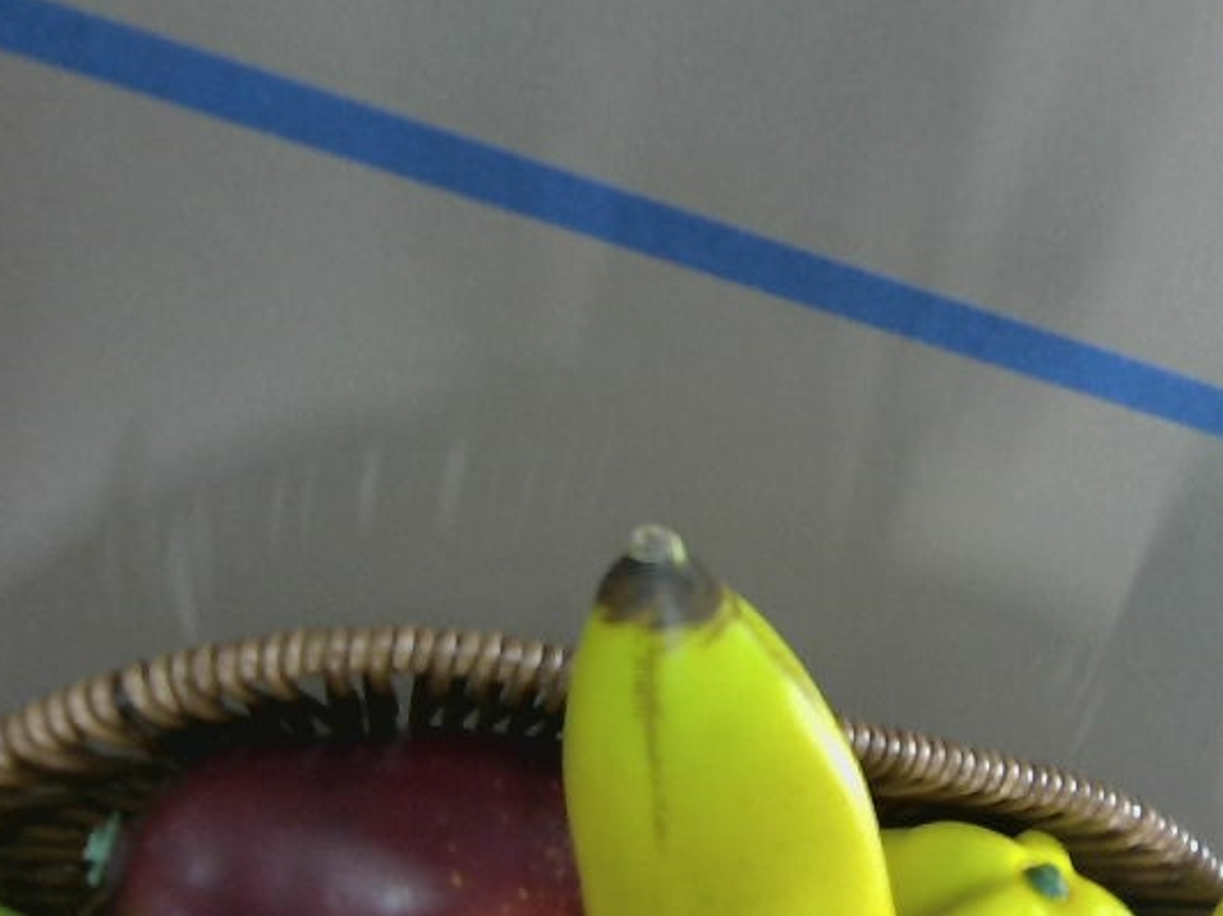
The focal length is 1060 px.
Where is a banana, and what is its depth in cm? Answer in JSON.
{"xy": [723, 829], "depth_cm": 10.7}
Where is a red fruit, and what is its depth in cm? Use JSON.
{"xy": [414, 859], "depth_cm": 15.5}
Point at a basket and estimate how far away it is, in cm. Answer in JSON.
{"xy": [30, 783], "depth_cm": 16.3}
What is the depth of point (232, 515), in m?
0.195
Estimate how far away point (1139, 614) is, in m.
0.240
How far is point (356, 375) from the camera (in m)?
0.194
